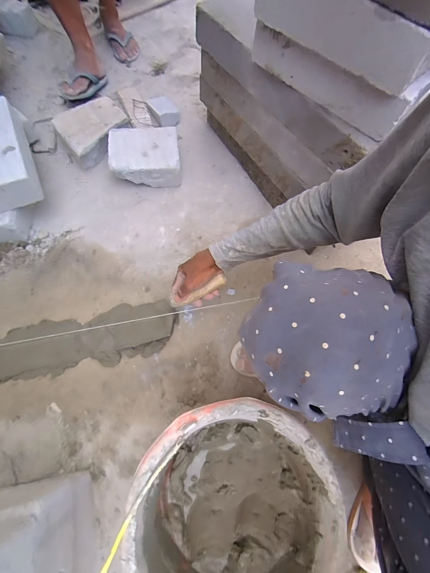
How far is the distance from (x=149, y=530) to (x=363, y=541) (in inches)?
15.93

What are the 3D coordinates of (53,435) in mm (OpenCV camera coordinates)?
(-336, 308, 519)

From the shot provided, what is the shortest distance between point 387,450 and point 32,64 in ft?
5.018

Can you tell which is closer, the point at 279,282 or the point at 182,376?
the point at 279,282

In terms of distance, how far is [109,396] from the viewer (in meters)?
0.551

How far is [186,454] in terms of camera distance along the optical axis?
0.433 m

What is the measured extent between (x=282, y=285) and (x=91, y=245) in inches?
25.15

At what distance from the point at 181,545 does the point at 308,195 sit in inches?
23.21

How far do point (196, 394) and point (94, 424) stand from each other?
0.223 meters

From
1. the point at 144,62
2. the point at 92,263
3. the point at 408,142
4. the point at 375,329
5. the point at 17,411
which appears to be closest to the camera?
the point at 375,329

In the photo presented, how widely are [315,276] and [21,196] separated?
70.5 centimetres

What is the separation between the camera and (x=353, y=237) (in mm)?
334

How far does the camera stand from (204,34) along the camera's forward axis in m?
0.636

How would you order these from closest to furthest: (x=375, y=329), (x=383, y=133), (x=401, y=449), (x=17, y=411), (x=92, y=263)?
(x=375, y=329)
(x=401, y=449)
(x=383, y=133)
(x=17, y=411)
(x=92, y=263)

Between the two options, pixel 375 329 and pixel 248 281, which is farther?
pixel 248 281

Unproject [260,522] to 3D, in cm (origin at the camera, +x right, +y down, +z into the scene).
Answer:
(7.3, 38.0, 40.2)

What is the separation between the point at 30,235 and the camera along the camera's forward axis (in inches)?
26.80

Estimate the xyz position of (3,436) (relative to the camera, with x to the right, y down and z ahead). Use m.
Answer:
(-0.438, 0.311, 0.518)

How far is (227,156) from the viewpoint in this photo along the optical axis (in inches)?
32.98

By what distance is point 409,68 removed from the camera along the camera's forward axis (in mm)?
348

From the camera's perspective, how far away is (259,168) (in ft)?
2.393

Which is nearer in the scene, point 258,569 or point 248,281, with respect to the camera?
point 258,569

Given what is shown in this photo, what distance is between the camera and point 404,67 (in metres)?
0.347
